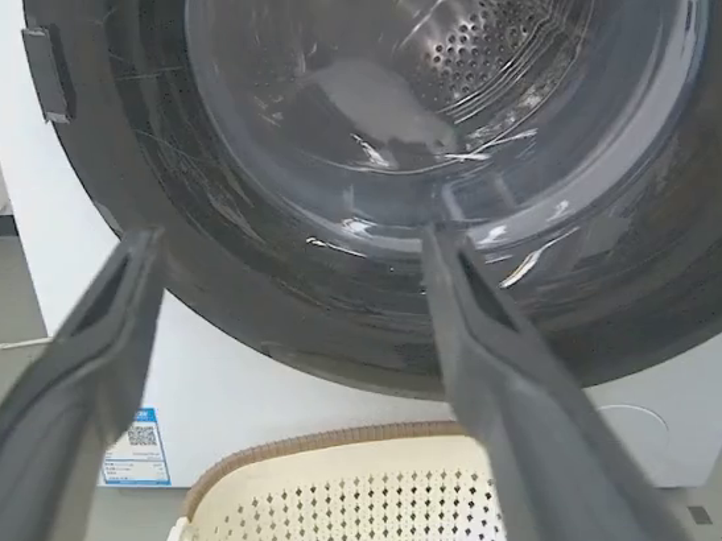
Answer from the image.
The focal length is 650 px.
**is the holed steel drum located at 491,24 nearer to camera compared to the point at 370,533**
yes

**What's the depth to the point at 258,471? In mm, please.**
552 millimeters

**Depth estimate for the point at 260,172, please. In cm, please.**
47.8 centimeters

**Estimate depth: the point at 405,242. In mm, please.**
493 millimeters

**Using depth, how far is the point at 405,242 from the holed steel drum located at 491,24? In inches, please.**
6.7 inches

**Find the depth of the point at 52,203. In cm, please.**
47.2 centimeters

